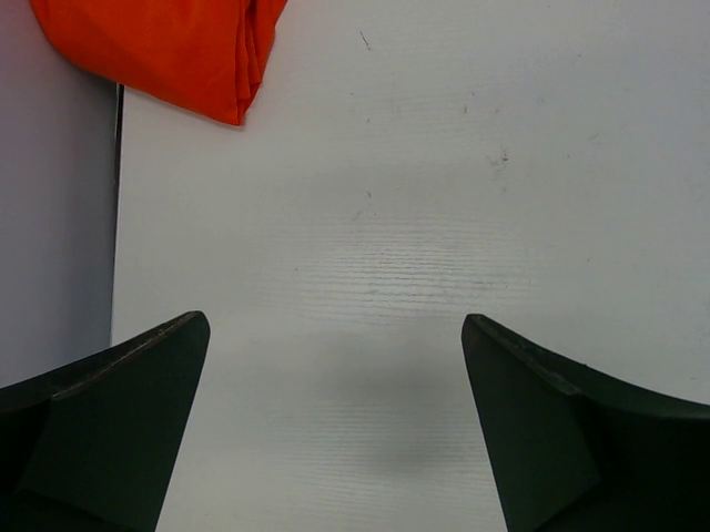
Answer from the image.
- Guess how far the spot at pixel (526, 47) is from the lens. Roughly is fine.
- 30 centimetres.
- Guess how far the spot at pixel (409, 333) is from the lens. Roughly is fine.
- 29 centimetres.
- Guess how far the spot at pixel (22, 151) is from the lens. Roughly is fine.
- 29 centimetres.
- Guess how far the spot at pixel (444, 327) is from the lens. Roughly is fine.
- 29 centimetres.
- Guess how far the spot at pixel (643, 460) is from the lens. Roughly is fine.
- 6 centimetres.
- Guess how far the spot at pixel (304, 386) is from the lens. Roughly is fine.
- 30 centimetres.
